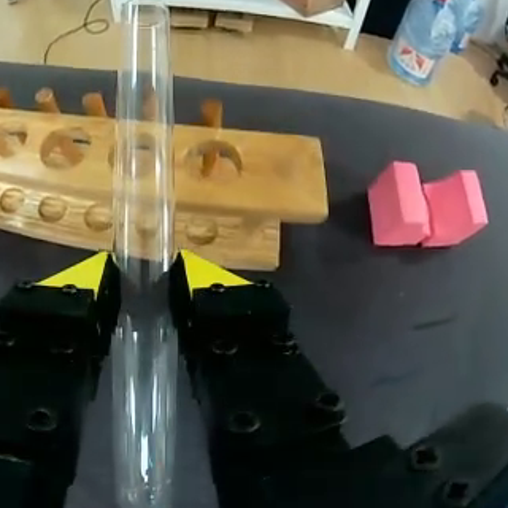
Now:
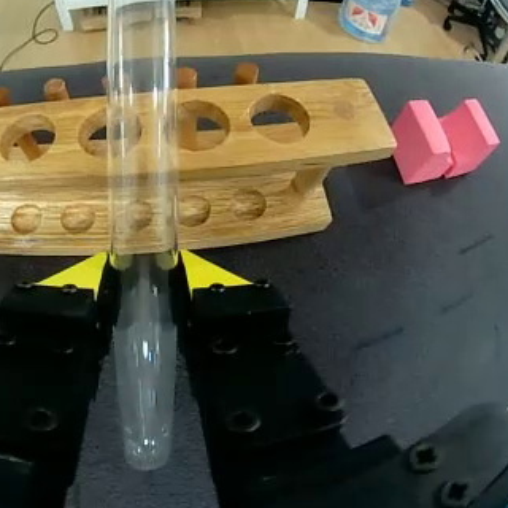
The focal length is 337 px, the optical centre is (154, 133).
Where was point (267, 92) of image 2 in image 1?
[211, 137]
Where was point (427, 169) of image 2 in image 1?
[401, 234]
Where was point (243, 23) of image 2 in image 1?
[292, 45]
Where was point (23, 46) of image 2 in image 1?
[72, 32]
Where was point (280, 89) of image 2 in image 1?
[225, 136]
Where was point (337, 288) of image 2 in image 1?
hidden
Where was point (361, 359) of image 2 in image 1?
hidden
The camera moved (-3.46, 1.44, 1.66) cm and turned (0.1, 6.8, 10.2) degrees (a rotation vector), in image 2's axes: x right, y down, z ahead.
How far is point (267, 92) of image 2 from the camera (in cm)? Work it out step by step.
Same point in image 1: (211, 137)
Lens distortion: too large to triangulate
Depth by eye: about 11.7 cm
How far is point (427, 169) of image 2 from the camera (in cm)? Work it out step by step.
Same point in image 1: (401, 234)
Lens distortion: too large to triangulate
Depth by eye: about 16.2 cm
